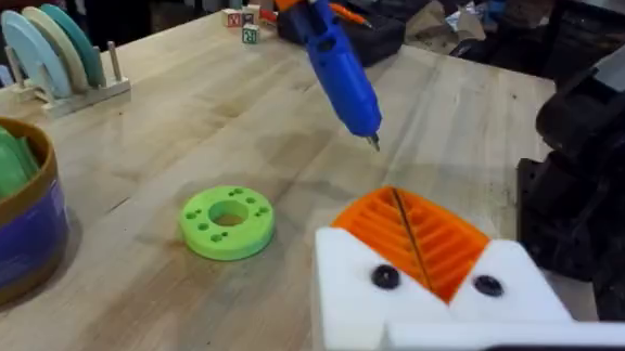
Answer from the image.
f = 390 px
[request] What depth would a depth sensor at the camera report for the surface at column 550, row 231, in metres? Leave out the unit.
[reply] 0.415
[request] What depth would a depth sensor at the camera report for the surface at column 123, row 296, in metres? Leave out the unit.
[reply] 0.311
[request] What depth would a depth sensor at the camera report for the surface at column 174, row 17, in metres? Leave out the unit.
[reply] 2.090
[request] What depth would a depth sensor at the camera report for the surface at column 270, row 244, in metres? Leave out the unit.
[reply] 0.377
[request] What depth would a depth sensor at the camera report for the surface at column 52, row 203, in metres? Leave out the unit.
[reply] 0.289
